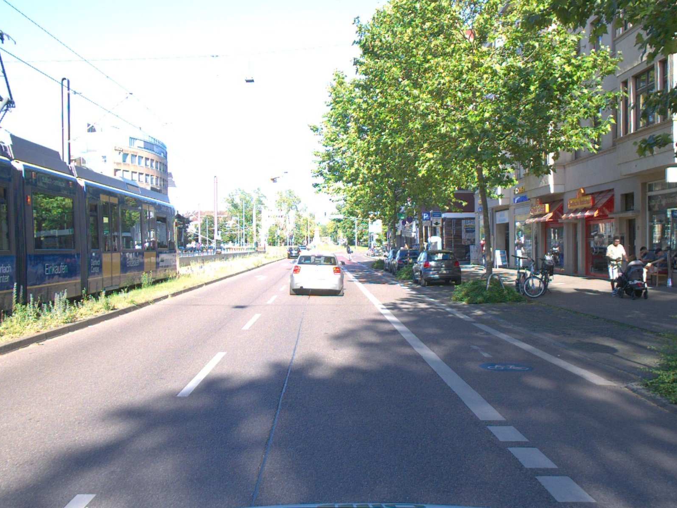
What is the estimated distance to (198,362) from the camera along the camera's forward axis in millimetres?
9552

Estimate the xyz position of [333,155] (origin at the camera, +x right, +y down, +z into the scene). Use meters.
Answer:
(-0.25, -4.69, 34.37)

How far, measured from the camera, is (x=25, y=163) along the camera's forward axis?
44.9 ft

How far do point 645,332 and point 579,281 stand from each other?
46.9ft

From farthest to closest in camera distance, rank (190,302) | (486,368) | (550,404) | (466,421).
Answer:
(190,302)
(486,368)
(550,404)
(466,421)

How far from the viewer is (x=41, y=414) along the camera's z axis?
255 inches

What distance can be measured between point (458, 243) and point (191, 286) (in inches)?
1691

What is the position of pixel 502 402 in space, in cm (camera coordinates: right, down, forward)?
(175, 150, 726)

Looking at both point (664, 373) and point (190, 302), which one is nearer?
point (664, 373)

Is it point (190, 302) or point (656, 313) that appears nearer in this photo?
point (656, 313)

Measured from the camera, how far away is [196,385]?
7930 millimetres

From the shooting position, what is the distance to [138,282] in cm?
2114

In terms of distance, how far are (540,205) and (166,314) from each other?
22706mm

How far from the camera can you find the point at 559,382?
8.36 meters

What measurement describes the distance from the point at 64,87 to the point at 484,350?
66.7 ft

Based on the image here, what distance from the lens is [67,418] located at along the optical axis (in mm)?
6315

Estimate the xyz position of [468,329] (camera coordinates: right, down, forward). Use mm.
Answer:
(2699, 1503, 14231)

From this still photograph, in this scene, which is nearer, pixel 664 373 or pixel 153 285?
pixel 664 373

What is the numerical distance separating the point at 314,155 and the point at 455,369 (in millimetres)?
25821

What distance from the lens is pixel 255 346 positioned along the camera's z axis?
1110cm

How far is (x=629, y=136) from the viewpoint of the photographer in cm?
2325

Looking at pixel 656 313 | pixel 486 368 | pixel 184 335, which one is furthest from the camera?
pixel 656 313

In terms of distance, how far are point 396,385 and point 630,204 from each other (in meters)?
20.8
